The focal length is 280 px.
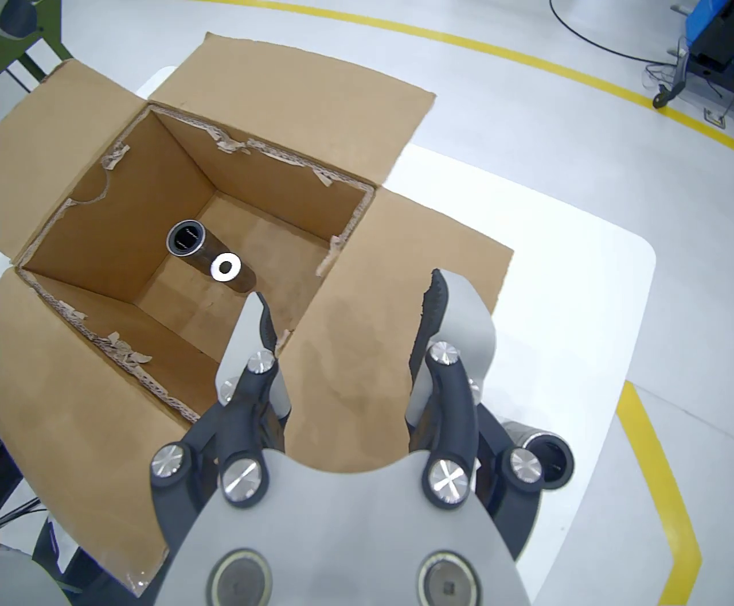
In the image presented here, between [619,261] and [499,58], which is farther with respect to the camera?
[499,58]

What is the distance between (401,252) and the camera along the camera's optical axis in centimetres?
21.0

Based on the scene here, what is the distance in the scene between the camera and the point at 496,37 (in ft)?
4.377

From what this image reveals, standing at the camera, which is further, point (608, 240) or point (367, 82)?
point (608, 240)

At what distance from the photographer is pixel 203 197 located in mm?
421

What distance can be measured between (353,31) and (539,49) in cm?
102.6

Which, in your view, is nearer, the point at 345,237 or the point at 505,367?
the point at 345,237

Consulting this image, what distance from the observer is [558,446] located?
235mm

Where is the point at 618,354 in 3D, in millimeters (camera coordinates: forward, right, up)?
(307, 323, -78)

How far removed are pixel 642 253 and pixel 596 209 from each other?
2.924ft

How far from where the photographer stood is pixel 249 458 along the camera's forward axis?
61mm

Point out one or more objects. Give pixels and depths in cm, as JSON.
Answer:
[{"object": "silver-capped cylinder", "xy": [226, 268], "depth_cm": 34.5}, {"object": "dark cylinder", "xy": [185, 237], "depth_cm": 34.5}]

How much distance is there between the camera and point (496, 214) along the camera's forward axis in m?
0.384

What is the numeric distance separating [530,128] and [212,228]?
1.372m

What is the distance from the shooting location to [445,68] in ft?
4.263

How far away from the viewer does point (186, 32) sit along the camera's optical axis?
1.671 metres

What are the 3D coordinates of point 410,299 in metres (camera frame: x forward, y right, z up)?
(0.198, 0.039, -0.006)

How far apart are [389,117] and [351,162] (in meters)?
0.062
